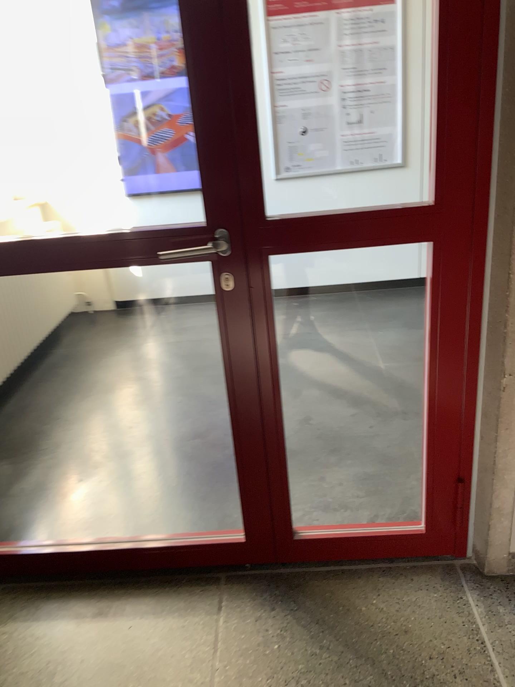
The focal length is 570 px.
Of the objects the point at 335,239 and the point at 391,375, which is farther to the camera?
the point at 391,375

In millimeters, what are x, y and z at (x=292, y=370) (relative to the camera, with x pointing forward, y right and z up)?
(3133, 185, -157)

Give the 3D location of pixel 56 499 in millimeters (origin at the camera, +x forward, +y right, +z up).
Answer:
(2246, -792, -617)

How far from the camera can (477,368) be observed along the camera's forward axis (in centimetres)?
153

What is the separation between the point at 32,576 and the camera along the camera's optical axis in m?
1.88

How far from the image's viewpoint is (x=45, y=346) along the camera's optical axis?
3652mm

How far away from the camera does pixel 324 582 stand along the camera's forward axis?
1755 mm

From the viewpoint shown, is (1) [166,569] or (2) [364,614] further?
(1) [166,569]

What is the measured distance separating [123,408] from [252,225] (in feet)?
5.72

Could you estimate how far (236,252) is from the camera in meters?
1.44

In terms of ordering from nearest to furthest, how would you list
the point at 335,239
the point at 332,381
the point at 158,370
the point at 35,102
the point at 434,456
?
the point at 335,239 < the point at 434,456 < the point at 332,381 < the point at 158,370 < the point at 35,102

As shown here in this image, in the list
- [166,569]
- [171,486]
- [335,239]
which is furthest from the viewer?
[171,486]

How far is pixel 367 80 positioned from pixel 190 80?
277 cm

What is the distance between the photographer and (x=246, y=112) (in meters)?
1.32

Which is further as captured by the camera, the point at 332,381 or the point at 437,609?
the point at 332,381

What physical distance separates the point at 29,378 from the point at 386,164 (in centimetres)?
268

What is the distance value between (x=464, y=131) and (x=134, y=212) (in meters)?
3.03

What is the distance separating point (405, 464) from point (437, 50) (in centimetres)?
152

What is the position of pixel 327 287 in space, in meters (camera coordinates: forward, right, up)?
(4.28, 0.51, 0.41)

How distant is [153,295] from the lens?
4.31 metres

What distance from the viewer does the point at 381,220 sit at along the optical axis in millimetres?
1420

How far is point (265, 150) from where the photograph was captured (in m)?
3.87

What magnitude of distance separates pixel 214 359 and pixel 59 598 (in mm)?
1790
